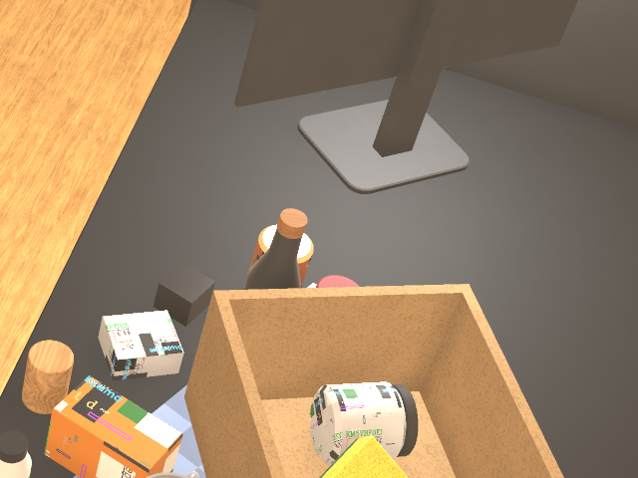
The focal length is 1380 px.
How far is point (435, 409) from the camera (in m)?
1.61
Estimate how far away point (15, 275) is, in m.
2.88
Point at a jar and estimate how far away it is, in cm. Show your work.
Location: (363, 418)
Opposite edges: (310, 426), (417, 417)
Apparent span = √((417 - 310)² + (426 - 417)²) = 107 px
Real span ≈ 12.1 cm
Distance from the camera = focal length · real span / apparent span = 1380 · 12.1 / 107 = 156.1 cm
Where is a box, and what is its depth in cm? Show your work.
Location: (140, 345)
Opposite edges: (102, 349), (178, 340)
Apparent span = √((178 - 102)² + (349 - 340)²) = 77 px
Real span ≈ 8.6 cm
Distance from the camera = focal length · real span / apparent span = 1380 · 8.6 / 77 = 154.1 cm
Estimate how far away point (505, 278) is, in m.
1.85
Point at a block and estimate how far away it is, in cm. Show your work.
Location: (183, 294)
Opposite edges: (170, 315), (197, 271)
Apparent span = √((197 - 170)² + (315 - 271)²) = 52 px
Real span ≈ 6.3 cm
Distance from the camera = focal length · real span / apparent span = 1380 · 6.3 / 52 = 167.2 cm
